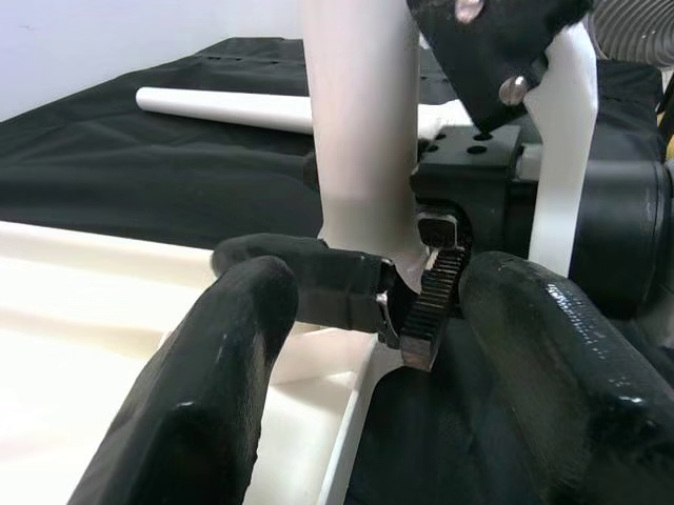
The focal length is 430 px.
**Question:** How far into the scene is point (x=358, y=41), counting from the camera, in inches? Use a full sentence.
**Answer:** From where the picture was taken, point (x=358, y=41) is about 4.7 in away.

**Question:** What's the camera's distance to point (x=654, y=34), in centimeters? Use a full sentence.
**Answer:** In camera coordinates, point (x=654, y=34) has a depth of 47.0 cm.

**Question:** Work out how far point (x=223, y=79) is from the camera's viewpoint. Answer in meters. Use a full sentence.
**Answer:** The depth of point (x=223, y=79) is 0.509 m.

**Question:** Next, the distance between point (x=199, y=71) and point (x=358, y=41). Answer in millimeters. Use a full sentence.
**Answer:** In the real scene, point (x=199, y=71) and point (x=358, y=41) are separated by 495 mm, point to point.

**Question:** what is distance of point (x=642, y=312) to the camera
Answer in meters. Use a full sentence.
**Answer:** From the viewpoint of this photo, point (x=642, y=312) is 0.107 m away.

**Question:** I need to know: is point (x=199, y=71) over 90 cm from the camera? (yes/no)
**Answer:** no

